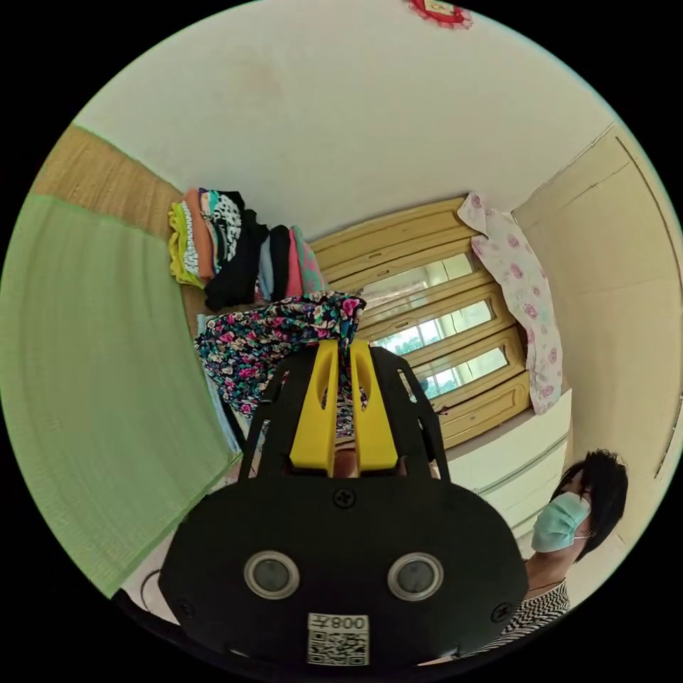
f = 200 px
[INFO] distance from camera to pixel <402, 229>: 4.5ft.
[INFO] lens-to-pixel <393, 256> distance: 4.6ft.
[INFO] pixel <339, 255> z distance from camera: 4.8ft.
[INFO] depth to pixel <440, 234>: 4.4ft.
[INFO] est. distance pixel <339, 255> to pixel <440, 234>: 2.7ft.
